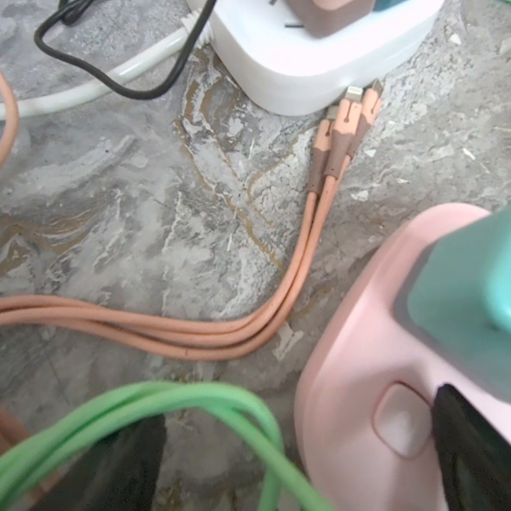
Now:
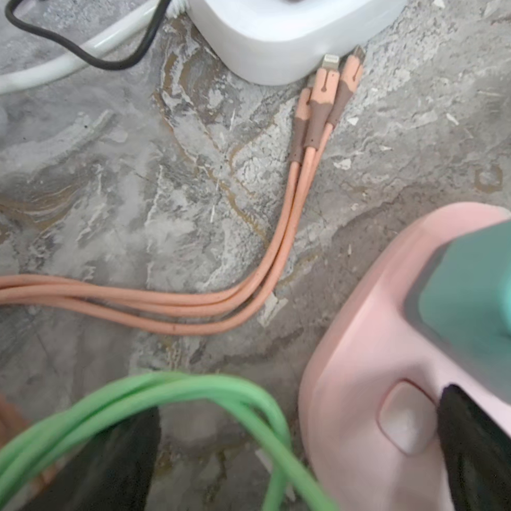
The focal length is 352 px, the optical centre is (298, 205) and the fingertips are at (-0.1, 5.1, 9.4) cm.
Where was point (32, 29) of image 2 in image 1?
[58, 55]
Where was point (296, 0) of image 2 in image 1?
[320, 36]
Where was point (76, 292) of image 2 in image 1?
[91, 315]
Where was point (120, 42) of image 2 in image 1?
[144, 70]
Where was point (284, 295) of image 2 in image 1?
[300, 327]
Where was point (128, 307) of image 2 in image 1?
[141, 332]
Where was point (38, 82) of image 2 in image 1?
[63, 106]
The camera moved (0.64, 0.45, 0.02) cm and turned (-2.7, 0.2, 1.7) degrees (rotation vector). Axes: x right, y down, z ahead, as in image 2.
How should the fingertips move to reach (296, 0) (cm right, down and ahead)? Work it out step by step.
In image 1: (320, 36)
Lens distortion: small
Corrected for the turn = (320, 36) rotated by (2.7, -0.2, -1.7) degrees = (314, 15)
Disparity in x = 314 - 296 = 18 px
Pixels from centre = 314 - 298 = 16 px
Depth = (focal length × move right - pixels from centre × move ahead) / disparity = (352 × 0.64 - 16 × 0.02) / 18 = (225.28 - 0.32) / 18 = 224.96 / 18 = 12.5 cm
Right of the camera ≈ -0.1 cm
Down from the camera ≈ -6.8 cm
From the fingertips = (right, down, depth) - fingertips = (-0.1, -6.8, 12.5) - (-0.1, 5.1, 9.4) = (0.0, -11.9, 3.1) cm
Between the fingers? no
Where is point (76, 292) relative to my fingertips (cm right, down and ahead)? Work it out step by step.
In image 1: (91, 315)
Lens distortion: small
Corrected for the turn = (91, 315) rotated by (2.7, -0.2, -1.7) degrees = (95, 303)
Disparity in x = 95 - 76 = 19 px
Pixels from centre = 95 - 298 = -203 px
Depth = (focal length × move right - pixels from centre × move ahead) / disparity = (352 × 0.64 - (-203) × 0.02) / 19 = (225.28 - (-4.06)) / 19 = 229.34 / 19 = 12.1 cm
Right of the camera ≈ -7.6 cm
Down from the camera ≈ 2.8 cm
From the fingertips = (right, down, depth) - fingertips = (-7.6, 2.8, 12.1) - (-0.1, 5.1, 9.4) = (-7.5, -2.3, 2.7) cm
Between the fingers? no
